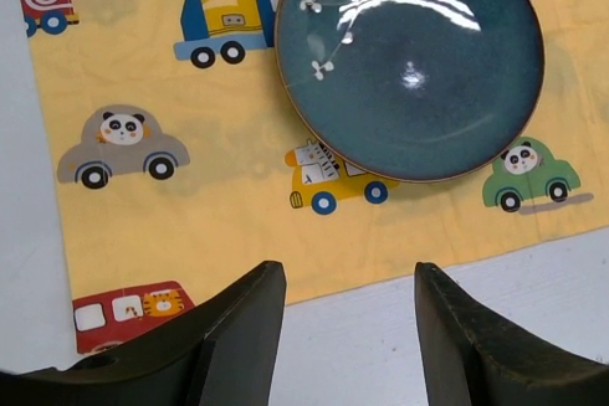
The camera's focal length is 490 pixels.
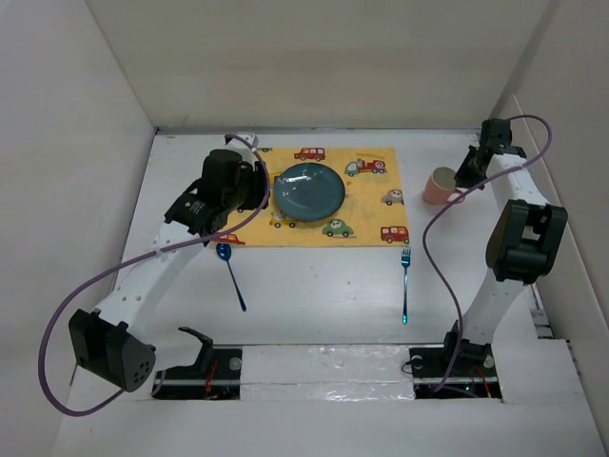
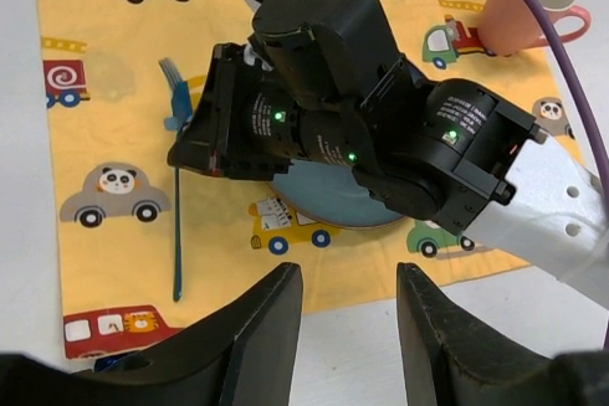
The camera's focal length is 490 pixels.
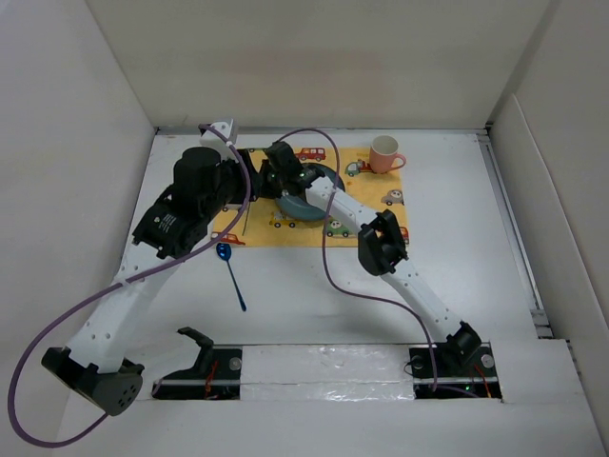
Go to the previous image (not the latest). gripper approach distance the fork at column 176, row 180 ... 0.235 m
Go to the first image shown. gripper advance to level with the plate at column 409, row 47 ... 0.274 m
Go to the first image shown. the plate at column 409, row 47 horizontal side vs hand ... right
